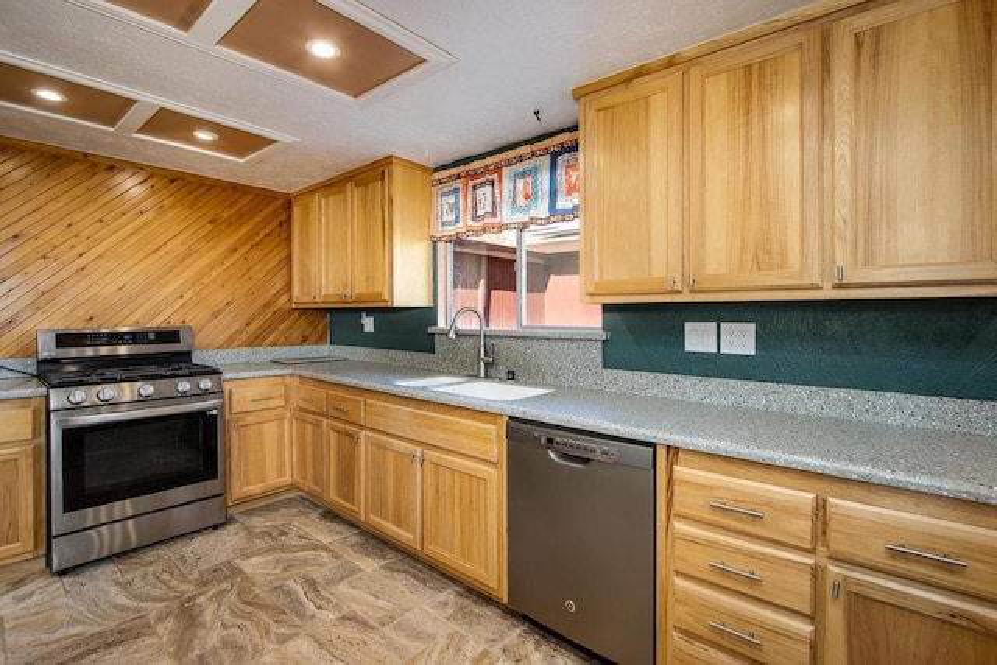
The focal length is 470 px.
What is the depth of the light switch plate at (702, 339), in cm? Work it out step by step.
Edges: (683, 337), (717, 337)
Actual size ~ 14.6 cm
Apparent size = 717 - 683 = 34 px
Depth = focal length * actual size / apparent size = 470 * 14.6 / 34 = 201.8 cm
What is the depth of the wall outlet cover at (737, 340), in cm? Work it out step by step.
Edges: (719, 339), (755, 339)
Actual size ~ 14.9 cm
Apparent size = 755 - 719 = 36 px
Depth = focal length * actual size / apparent size = 470 * 14.9 / 36 = 194.5 cm
